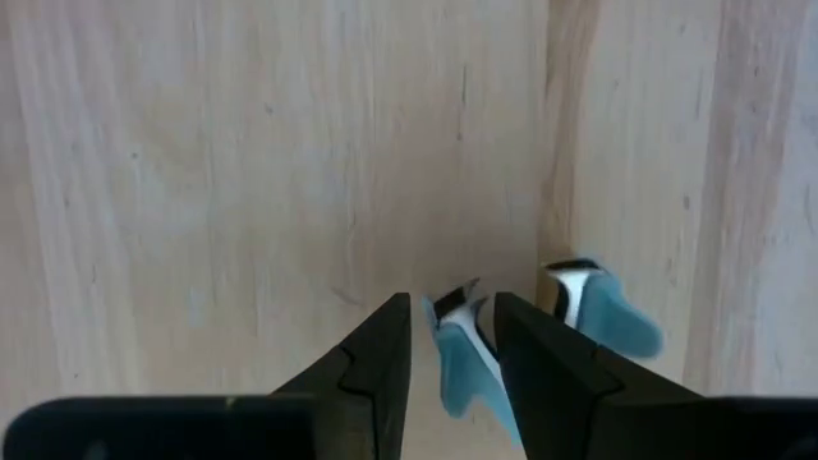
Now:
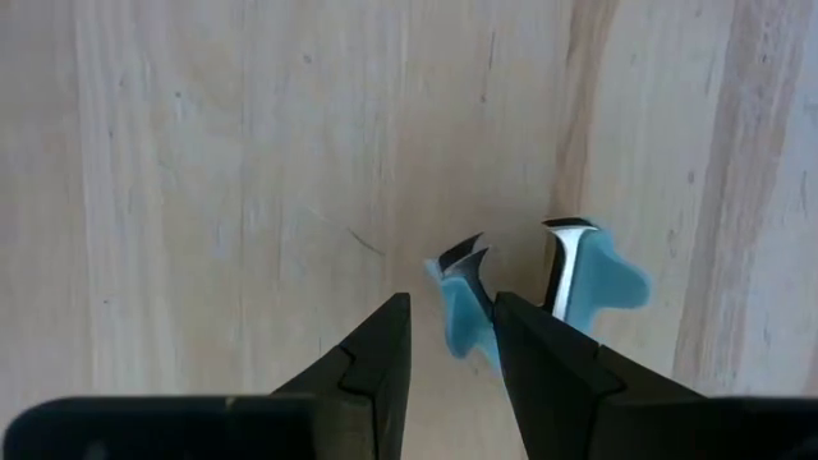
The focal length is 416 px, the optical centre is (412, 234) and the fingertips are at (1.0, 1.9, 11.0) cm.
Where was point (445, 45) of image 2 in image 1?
[414, 83]
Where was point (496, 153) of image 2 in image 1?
[479, 194]
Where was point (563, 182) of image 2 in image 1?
[551, 219]
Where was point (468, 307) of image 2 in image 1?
[466, 358]
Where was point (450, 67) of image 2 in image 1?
[421, 105]
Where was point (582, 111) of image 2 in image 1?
[565, 140]
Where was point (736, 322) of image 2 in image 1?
[745, 348]
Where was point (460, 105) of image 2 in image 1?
[436, 145]
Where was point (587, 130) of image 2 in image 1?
[572, 161]
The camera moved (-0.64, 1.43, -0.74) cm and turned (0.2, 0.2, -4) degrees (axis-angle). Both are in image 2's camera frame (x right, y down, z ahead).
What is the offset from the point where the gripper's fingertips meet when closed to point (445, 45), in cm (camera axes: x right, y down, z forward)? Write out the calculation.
Same point in image 1: (414, 83)
Lens distortion: small
Corrected for the turn = (414, 83) rotated by (-0.2, -0.2, 4) degrees = (423, 85)
Shift in y = 85 - 45 = 40 px
Pixels from centre = 85 - 234 = -149 px
Depth = (focal length × move down - pixels from centre × move ahead) / shift = (416 × 1.43 - (-149) × (-0.74)) / 40 = (594.88 - 110.26) / 40 = 484.62 / 40 = 12.1 cm
Right of the camera = (x - centre x) × depth / focal length = (445 - 412) × 12.1 / 416 = 1.0 cm
Down from the camera = (y - centre y) × depth / focal length = (45 - 234) × 12.1 / 416 = -5.5 cm
Offset = (right, down, depth) - fingertips = (1.0, -5.5, 12.1) - (1.0, 1.9, 11.0) = (0.0, -7.4, 1.1) cm
Between the fingers? no
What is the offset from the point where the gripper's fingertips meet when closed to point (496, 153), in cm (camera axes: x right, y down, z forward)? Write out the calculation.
Same point in image 1: (479, 194)
Lens distortion: small
Corrected for the turn = (479, 194) rotated by (-0.2, -0.2, 4) degrees = (480, 200)
Shift in y = 200 - 153 = 47 px
Pixels from centre = 200 - 234 = -34 px
Depth = (focal length × move down - pixels from centre × move ahead) / shift = (416 × 1.43 - (-34) × (-0.74)) / 47 = (594.88 - 25.16) / 47 = 569.72 / 47 = 12.1 cm
Right of the camera = (x - centre x) × depth / focal length = (496 - 412) × 12.1 / 416 = 2.4 cm
Down from the camera = (y - centre y) × depth / focal length = (153 - 234) × 12.1 / 416 = -2.4 cm
Offset = (right, down, depth) - fingertips = (2.4, -2.4, 12.1) - (1.0, 1.9, 11.0) = (1.4, -4.3, 1.1) cm
Between the fingers? no
